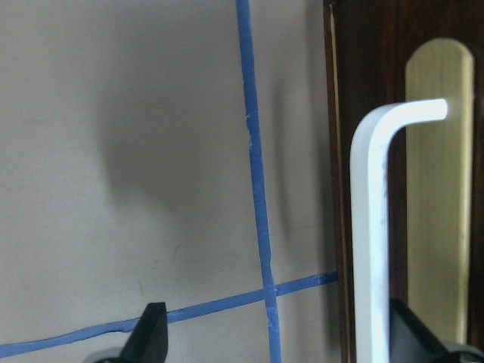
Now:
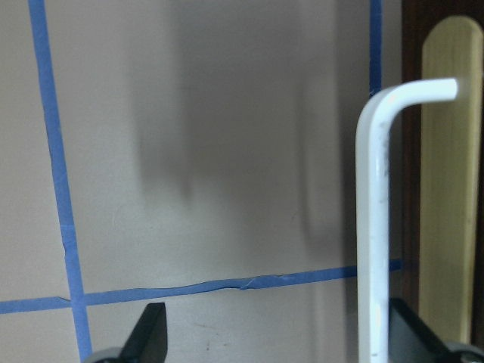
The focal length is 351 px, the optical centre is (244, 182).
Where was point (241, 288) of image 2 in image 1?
[125, 331]
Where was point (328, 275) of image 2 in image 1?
[220, 306]
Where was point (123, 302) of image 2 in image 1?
out of view
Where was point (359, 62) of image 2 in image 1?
[232, 87]
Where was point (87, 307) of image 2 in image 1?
out of view
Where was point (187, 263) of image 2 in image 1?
[60, 311]
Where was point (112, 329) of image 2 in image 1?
out of view
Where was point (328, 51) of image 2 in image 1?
[198, 77]
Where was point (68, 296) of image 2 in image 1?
out of view
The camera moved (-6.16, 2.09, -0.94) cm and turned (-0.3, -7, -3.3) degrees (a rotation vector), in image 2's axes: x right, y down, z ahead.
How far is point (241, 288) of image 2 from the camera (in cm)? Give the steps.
Match in image 1: (125, 331)
Lens distortion: small
With the camera's turn undone = (125, 331) rotated by (0.3, 7, 3.3) degrees = (163, 318)
Shift in x = 163 - 241 = -78 px
Pixels from centre = 163 - 244 = -81 px
Depth = (focal length * move right - pixels from centre * move ahead) / shift = (351 * (-6.16) - (-81) * (-0.94)) / (-78) = (-2162.16 - 76.14) / (-78) = -2238.3 / (-78) = 28.7 cm
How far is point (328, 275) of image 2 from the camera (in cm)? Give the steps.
Match in image 1: (220, 306)
Lens distortion: small
With the camera's turn undone = (220, 306) rotated by (0.3, 7, 3.3) degrees = (256, 303)
Shift in x = 256 - 328 = -72 px
Pixels from centre = 256 - 244 = 12 px
Depth = (focal length * move right - pixels from centre * move ahead) / shift = (351 * (-6.16) - 12 * (-0.94)) / (-72) = (-2162.16 - (-11.28)) / (-72) = -2150.88 / (-72) = 29.9 cm
